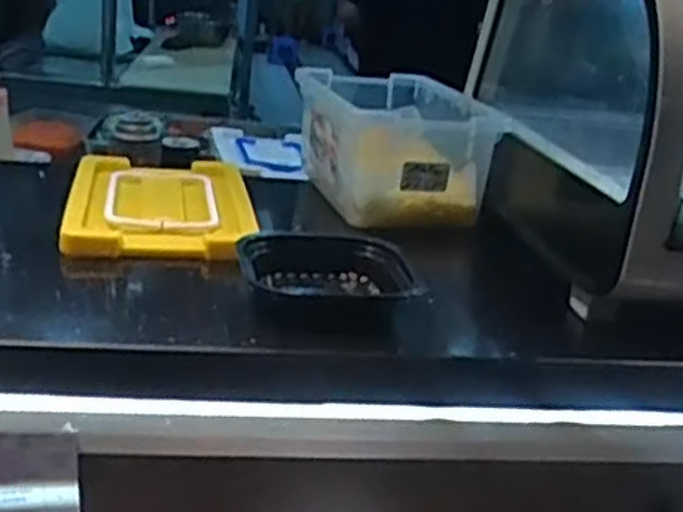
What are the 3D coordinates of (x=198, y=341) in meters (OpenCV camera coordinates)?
(-0.098, 0.058, 0.606)

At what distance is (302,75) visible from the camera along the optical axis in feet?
3.374

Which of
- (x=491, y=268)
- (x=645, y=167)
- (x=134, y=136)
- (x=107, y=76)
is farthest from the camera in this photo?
(x=107, y=76)

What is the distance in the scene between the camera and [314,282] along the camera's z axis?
0.722 m

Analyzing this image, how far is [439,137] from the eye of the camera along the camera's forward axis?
100.1 centimetres

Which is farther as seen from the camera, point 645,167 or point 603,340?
point 603,340

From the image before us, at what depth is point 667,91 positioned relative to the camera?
0.593 meters

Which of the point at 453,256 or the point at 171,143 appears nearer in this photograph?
the point at 453,256

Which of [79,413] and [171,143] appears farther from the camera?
[171,143]

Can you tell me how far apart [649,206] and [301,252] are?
26.8cm

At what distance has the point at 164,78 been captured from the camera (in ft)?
8.457

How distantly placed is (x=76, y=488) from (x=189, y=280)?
182mm

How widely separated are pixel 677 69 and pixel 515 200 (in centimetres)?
29.2

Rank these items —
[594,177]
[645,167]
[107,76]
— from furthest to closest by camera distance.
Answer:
1. [107,76]
2. [594,177]
3. [645,167]

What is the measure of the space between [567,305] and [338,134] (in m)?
0.301

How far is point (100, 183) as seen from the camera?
87.8 centimetres

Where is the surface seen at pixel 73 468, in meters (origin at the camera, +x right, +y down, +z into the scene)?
(-0.193, 0.153, 0.639)

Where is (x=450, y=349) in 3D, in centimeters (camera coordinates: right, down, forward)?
(12.5, 10.7, 102.3)

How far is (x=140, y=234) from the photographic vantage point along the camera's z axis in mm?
767

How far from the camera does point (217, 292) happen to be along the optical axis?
2.286 feet

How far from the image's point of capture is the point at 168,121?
5.476 ft

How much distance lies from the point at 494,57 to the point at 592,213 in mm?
320

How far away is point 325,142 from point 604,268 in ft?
1.201
